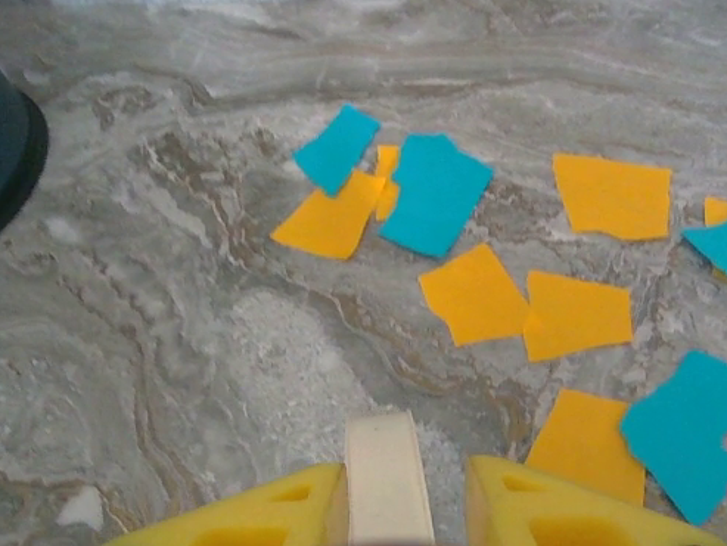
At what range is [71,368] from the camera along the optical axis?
0.310 metres

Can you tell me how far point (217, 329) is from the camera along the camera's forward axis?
12.24 inches

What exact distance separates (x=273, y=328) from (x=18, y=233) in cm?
18.9

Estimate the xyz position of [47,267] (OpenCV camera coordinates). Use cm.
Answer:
(-18.7, -0.3, 35.3)

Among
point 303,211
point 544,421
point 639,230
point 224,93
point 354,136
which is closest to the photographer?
point 544,421

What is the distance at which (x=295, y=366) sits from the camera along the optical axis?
0.291 meters

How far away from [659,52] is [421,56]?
0.169m

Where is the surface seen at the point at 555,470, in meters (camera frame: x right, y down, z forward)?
(0.083, 0.085, 0.244)

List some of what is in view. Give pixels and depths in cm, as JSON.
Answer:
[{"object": "cream handle", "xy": [387, 468], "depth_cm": 10.0}, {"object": "table", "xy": [149, 359], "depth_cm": 30.7}]

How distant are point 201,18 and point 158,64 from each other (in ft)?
0.209

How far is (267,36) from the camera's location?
46.2cm

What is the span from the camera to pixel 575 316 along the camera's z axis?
11.17 inches

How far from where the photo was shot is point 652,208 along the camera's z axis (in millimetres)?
313

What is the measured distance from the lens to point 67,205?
382 millimetres

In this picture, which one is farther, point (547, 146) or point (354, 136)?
point (354, 136)

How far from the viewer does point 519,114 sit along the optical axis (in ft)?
1.221

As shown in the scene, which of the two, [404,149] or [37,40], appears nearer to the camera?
[404,149]

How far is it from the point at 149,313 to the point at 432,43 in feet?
0.914
